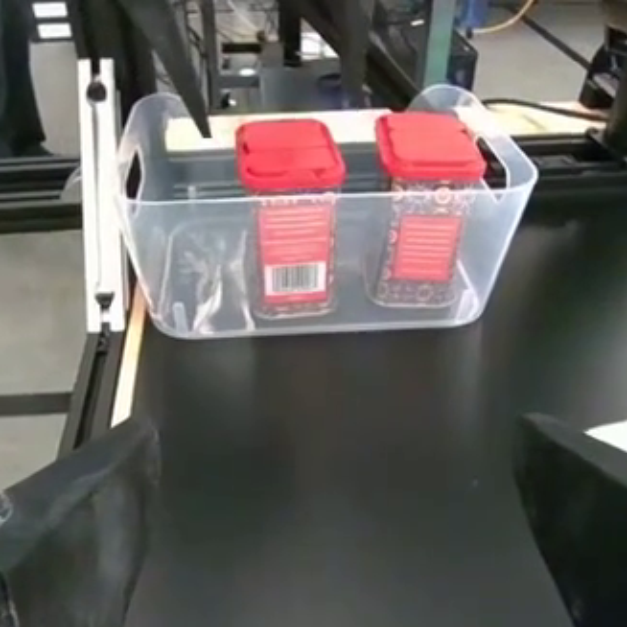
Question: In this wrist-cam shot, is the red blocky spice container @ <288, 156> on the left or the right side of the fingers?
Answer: left

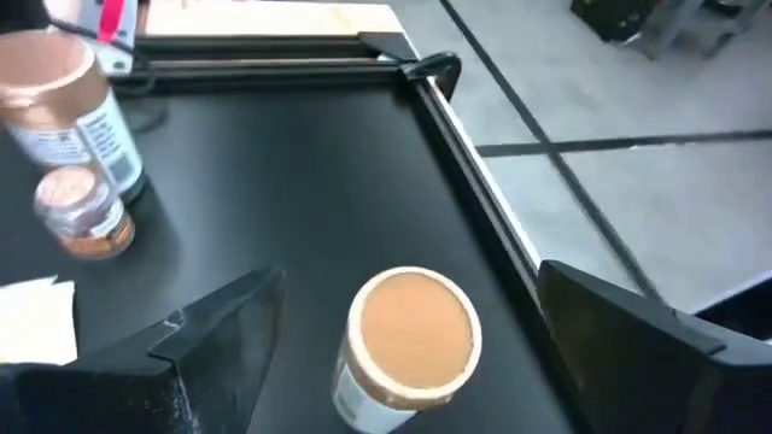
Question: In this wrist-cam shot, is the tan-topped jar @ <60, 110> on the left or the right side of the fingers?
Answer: left

